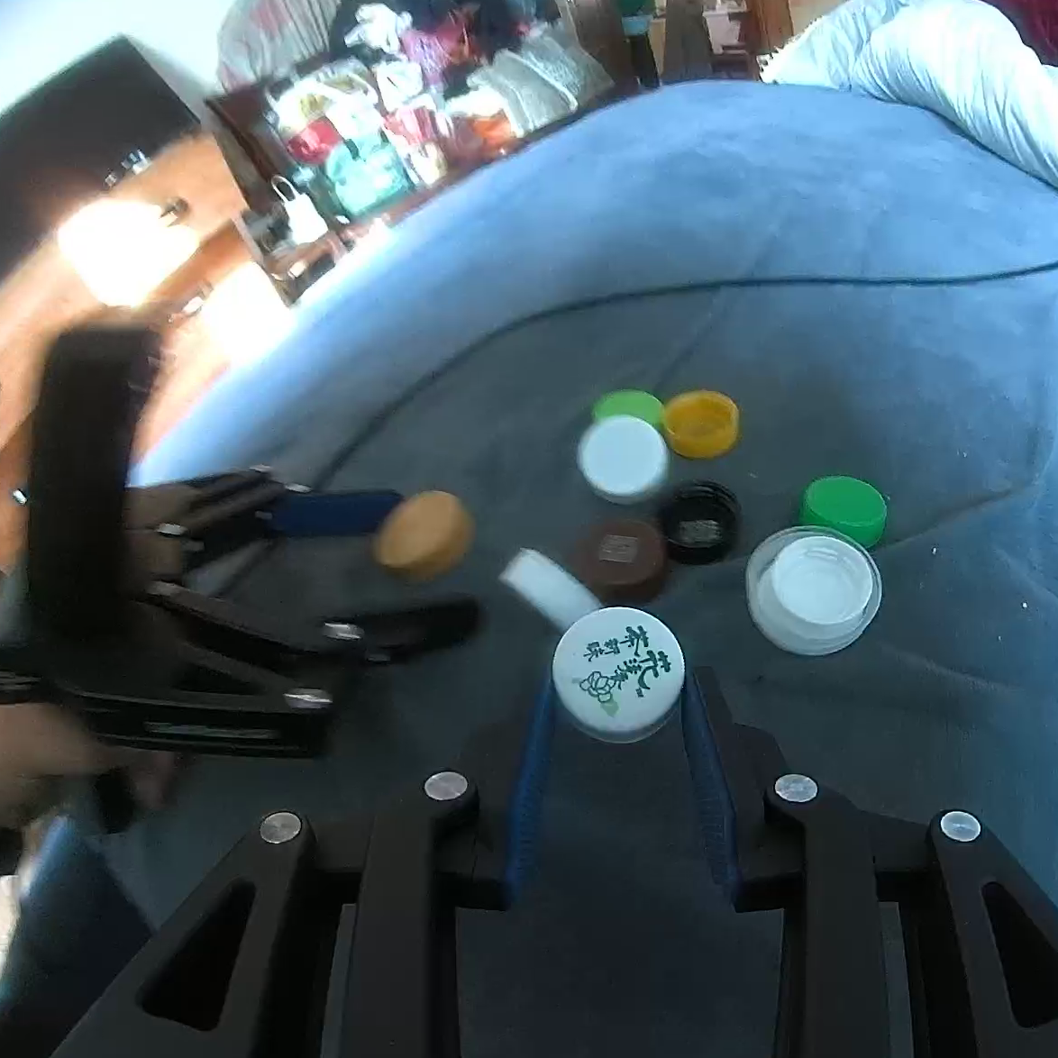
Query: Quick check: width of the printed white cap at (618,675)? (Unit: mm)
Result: 29 mm.
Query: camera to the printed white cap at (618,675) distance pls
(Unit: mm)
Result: 116 mm.
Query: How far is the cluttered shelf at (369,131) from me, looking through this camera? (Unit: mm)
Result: 972 mm.
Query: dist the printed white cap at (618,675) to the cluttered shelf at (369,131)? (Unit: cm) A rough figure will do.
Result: 145 cm.
